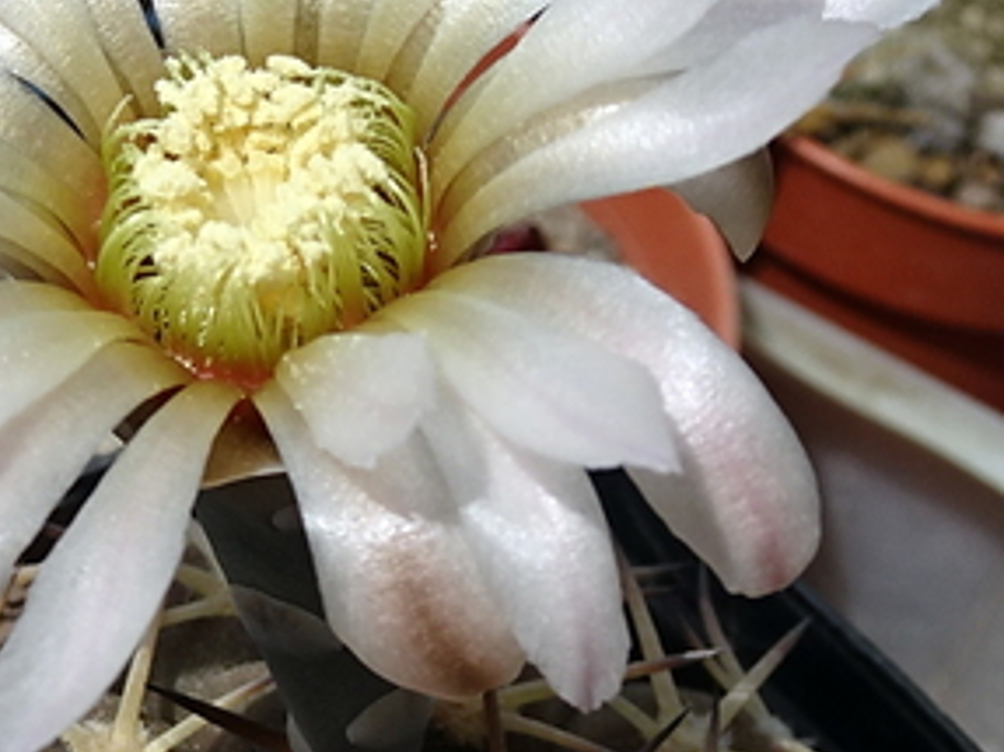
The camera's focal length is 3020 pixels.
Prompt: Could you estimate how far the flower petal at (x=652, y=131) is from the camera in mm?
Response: Roughly 153 millimetres

